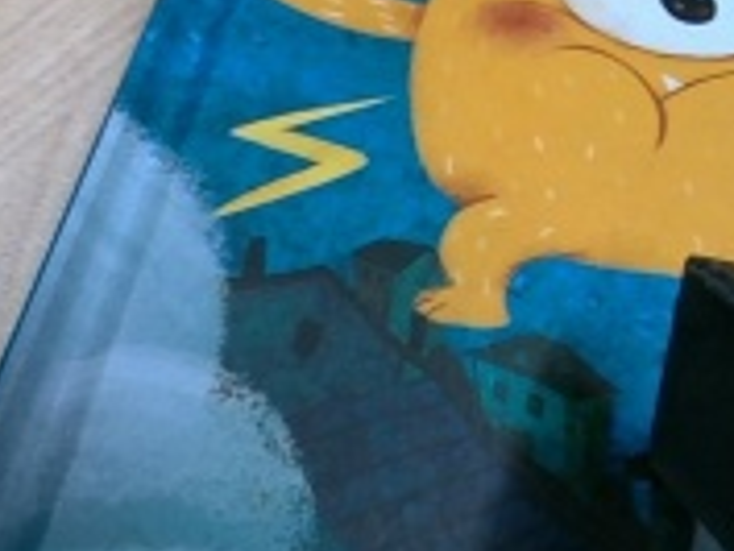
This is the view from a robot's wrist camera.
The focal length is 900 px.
Q: Find the distance between pixel (14, 80) and pixel (487, 105). Use centimetres.
A: about 6.3 cm
Q: Estimate the distance from the camera to pixel (230, 113). Use centimetres.
A: about 11.1 cm
Q: I'm trying to figure out if pixel (487, 105) or pixel (51, 267) is closer to the camera. Which?
A: pixel (51, 267)
